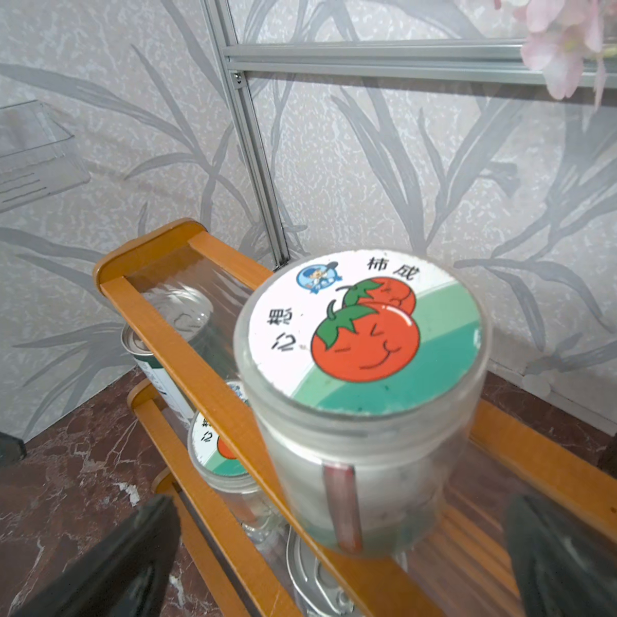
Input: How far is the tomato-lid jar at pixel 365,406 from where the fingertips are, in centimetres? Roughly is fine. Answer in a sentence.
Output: The tomato-lid jar at pixel 365,406 is 3 cm away.
